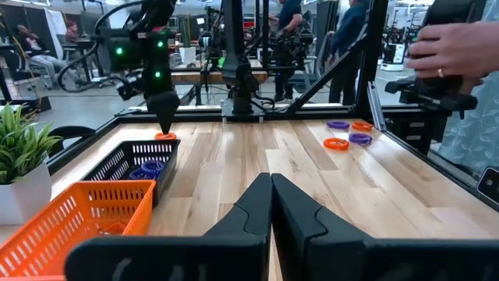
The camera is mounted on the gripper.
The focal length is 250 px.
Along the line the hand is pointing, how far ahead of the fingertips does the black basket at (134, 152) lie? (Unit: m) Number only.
0.354
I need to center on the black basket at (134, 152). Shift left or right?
left
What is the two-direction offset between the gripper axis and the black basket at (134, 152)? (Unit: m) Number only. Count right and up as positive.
-0.238, -0.128
